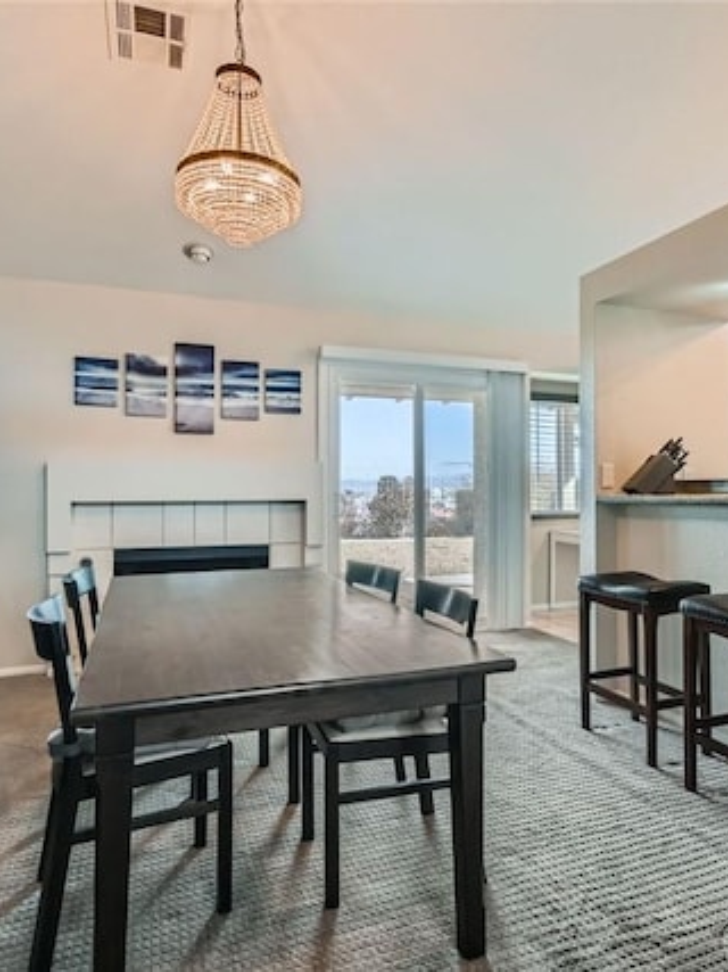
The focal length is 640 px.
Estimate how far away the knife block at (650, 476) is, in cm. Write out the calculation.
Opposite edges: (622, 484), (673, 484)
True size ≈ 26.5 cm
Apparent size = 673 - 622 = 51 px
Depth = focal length * true size / apparent size = 640 * 26.5 / 51 = 332.5 cm
